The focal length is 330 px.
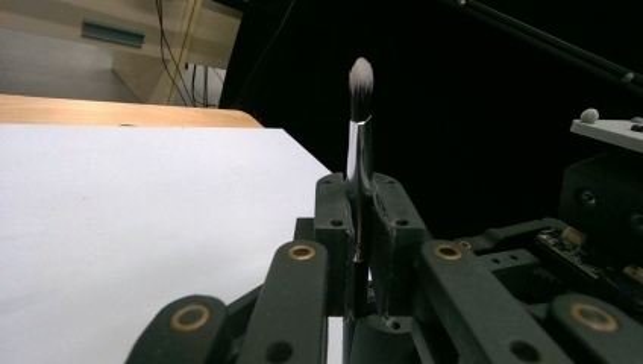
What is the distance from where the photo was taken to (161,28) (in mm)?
1380

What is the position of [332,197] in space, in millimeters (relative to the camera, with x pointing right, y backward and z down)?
(3, -94, 5)

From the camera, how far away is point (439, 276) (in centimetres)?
6.3

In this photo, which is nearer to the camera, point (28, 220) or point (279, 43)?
point (28, 220)

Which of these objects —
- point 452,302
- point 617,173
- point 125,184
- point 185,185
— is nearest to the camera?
point 452,302

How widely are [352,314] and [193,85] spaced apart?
6.040ft

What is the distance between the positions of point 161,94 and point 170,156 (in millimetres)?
1434

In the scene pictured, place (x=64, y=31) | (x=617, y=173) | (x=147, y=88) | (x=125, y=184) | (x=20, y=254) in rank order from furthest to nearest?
(x=147, y=88) > (x=64, y=31) > (x=125, y=184) > (x=20, y=254) > (x=617, y=173)

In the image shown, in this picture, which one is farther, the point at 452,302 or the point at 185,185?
the point at 185,185

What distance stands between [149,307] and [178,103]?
5.376 feet

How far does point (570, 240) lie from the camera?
0.148m

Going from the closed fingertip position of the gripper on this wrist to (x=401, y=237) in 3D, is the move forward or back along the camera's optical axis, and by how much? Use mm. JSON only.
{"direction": "back", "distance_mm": 36}

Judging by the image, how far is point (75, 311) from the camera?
20.9cm

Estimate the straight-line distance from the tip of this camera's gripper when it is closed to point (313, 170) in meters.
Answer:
0.418

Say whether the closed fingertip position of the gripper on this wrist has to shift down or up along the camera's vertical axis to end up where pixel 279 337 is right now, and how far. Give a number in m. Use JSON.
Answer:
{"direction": "down", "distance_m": 0.016}

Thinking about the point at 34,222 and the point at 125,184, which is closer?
the point at 34,222

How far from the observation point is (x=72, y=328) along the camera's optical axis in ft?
0.659

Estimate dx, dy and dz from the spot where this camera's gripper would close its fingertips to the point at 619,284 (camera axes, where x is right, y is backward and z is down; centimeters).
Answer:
(10.1, -0.8, 3.1)

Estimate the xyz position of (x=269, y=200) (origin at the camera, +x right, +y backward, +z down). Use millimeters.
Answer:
(-65, -407, 24)

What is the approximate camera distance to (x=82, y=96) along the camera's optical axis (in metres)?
1.513

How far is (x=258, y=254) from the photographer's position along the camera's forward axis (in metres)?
0.324

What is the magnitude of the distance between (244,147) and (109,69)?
1838mm

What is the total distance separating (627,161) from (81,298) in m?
0.310

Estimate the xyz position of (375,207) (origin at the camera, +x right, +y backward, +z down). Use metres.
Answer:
(0.015, -0.090, 0.007)

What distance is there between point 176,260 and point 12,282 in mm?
100

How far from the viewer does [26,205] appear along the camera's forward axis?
10.00 inches

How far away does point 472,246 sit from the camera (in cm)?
14.8
